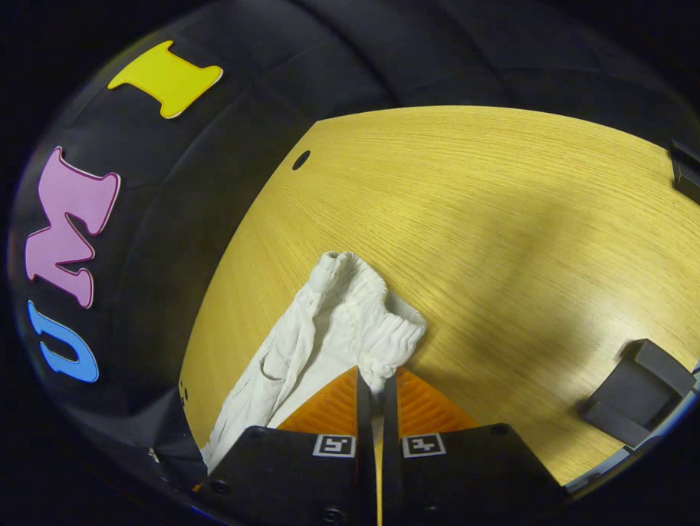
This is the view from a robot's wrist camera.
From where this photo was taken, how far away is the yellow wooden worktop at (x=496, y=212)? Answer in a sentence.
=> Along the camera's viewing axis, the yellow wooden worktop at (x=496, y=212) is 13.9 cm out.
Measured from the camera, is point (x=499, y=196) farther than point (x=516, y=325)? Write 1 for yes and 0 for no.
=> 1
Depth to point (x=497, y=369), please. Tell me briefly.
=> The camera is separated from point (x=497, y=369) by 10.3 cm.
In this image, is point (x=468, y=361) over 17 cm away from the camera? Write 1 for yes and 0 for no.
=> 0
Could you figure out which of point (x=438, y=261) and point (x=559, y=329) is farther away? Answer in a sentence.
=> Of the pair point (x=438, y=261) and point (x=559, y=329), the one farther out is point (x=438, y=261).
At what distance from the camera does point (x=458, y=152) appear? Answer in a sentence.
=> Relative to the camera, point (x=458, y=152) sits at a depth of 17.9 cm.
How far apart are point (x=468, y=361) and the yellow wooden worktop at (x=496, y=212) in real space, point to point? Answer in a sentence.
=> The direct distance between point (x=468, y=361) and the yellow wooden worktop at (x=496, y=212) works out to 10.8 cm.
